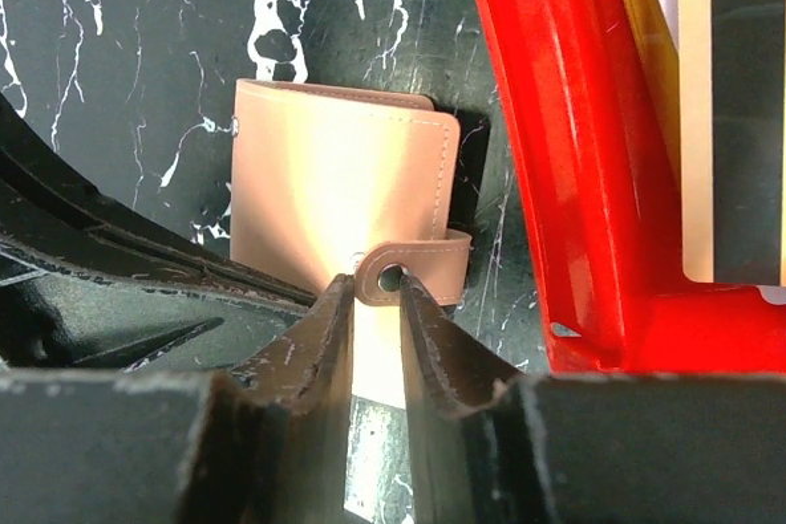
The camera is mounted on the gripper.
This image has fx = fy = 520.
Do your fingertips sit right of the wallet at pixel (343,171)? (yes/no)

yes

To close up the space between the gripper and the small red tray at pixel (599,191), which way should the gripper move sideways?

right

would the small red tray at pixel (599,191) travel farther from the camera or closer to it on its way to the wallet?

farther

